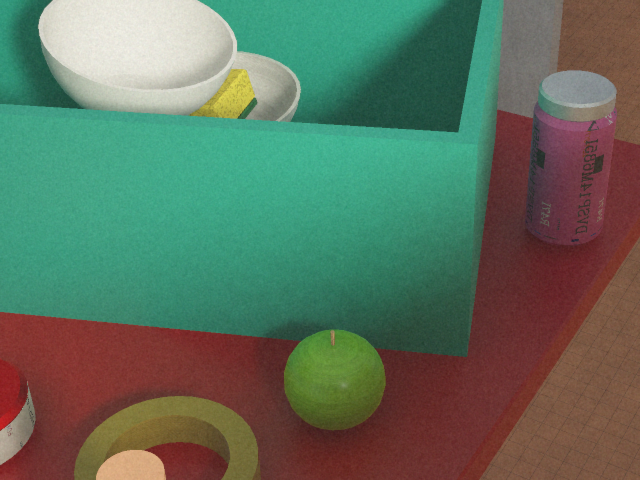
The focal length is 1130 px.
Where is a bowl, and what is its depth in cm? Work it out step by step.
Pixel: (137, 53)
Endpoints: (45, 58), (234, 58)
Size in the image = 234 − 45 = 189 px
True size ≈ 13.8 cm
Distance from the camera = focal length × true size ÷ size in the image = 1130 × 13.8 ÷ 189 = 82.5 cm
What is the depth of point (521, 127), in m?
1.026
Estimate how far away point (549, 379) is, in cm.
171.1
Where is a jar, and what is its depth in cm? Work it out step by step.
Pixel: (570, 157)
Endpoints: (558, 245), (580, 71)
Size in the image = √((580 − 558)² + (245 − 71)²) = 175 px
True size ≈ 13.3 cm
Distance from the camera = focal length × true size ÷ size in the image = 1130 × 13.3 ÷ 175 = 85.9 cm
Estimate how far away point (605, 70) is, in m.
2.508
